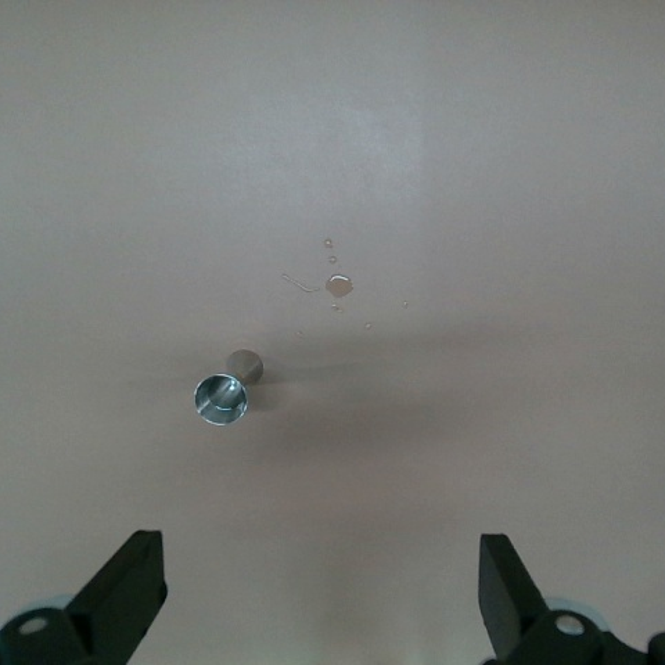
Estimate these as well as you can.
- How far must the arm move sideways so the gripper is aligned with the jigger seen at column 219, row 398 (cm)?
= 11.9 left
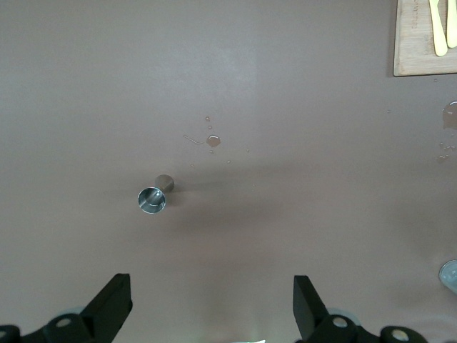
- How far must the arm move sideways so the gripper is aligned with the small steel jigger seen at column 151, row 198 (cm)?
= 13.3 left
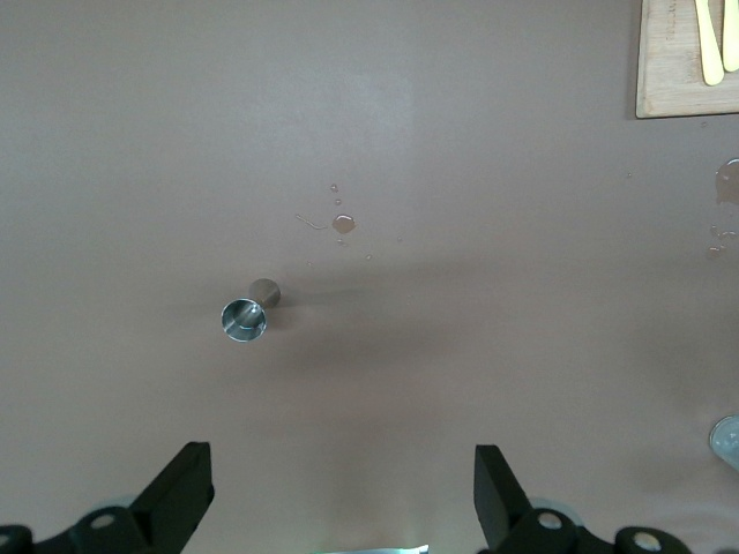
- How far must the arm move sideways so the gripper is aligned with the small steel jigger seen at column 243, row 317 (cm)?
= 13.4 left
